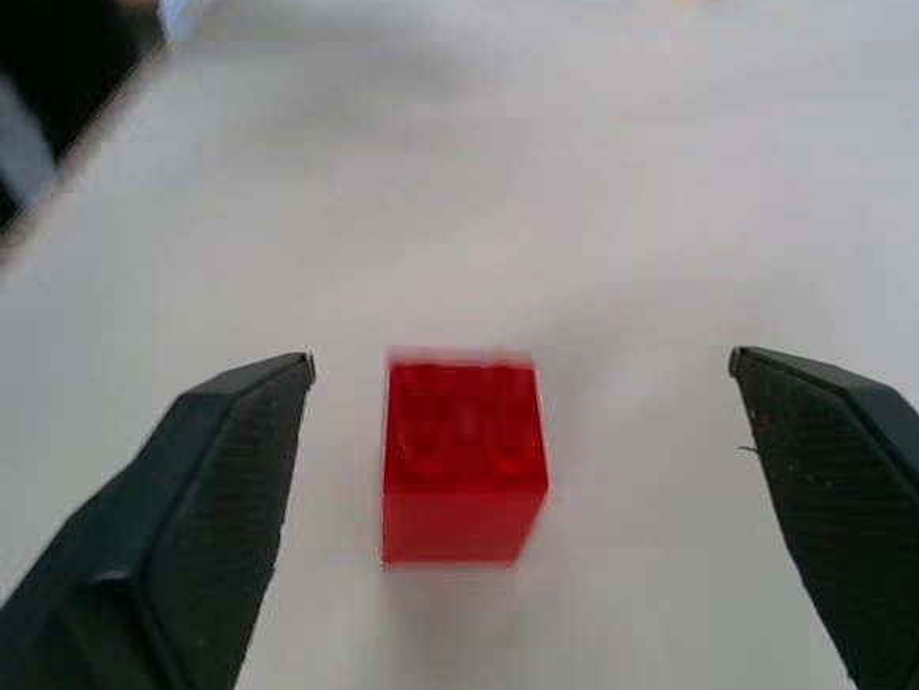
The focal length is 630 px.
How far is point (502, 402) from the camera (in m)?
0.129
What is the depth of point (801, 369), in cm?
8.5
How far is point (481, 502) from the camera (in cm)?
11.8
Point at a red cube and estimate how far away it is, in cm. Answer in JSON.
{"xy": [465, 470], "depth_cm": 11.8}
